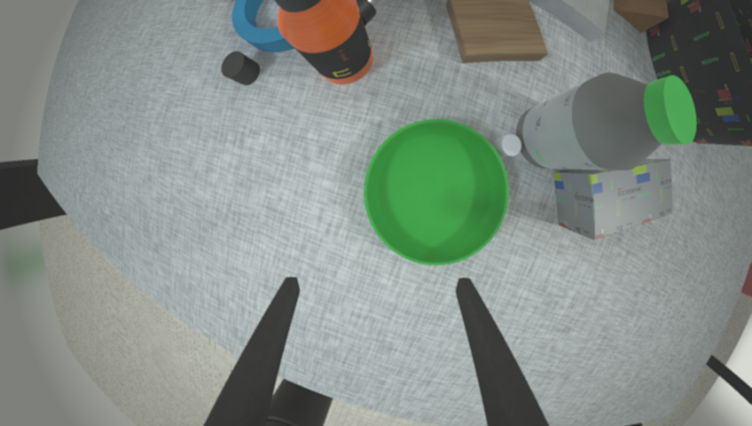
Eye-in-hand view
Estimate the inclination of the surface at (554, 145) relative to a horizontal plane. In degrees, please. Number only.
90
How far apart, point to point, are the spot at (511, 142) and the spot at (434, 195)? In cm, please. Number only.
7.6
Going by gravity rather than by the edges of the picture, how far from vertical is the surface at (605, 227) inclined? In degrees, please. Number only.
90
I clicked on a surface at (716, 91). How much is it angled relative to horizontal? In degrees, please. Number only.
88
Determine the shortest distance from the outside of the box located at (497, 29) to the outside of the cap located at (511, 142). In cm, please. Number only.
6.8
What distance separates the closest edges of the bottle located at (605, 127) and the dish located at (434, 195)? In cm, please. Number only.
2.7
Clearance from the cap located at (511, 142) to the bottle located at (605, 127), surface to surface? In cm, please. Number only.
0.7
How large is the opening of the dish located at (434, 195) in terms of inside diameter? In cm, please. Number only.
10.7
